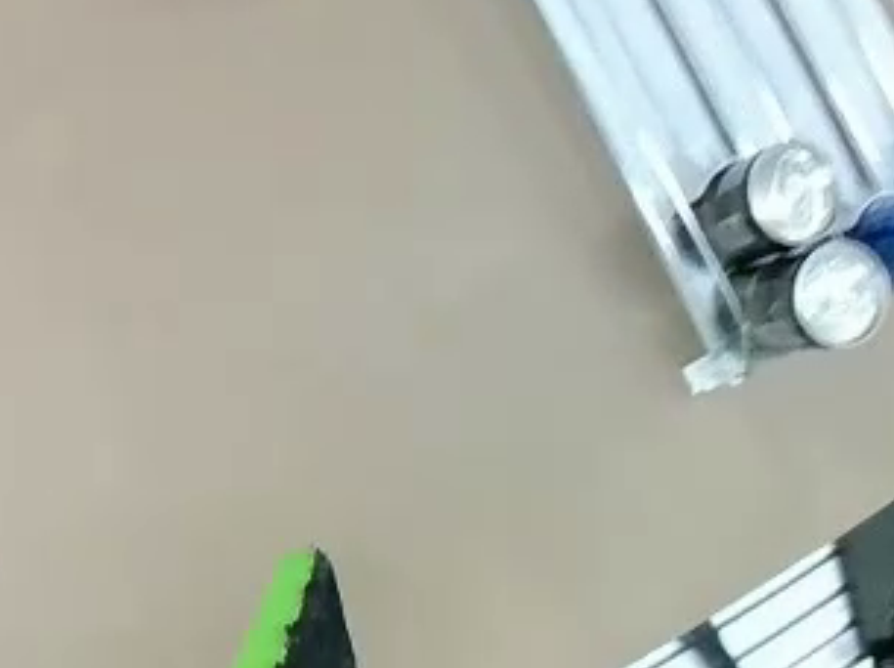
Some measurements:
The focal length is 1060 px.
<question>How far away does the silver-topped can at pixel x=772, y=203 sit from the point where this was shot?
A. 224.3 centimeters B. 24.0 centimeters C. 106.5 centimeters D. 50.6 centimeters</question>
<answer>D. 50.6 centimeters</answer>
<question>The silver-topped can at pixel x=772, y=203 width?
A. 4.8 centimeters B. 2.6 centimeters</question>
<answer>A. 4.8 centimeters</answer>
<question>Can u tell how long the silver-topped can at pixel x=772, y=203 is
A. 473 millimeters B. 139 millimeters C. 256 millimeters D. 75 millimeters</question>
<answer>D. 75 millimeters</answer>
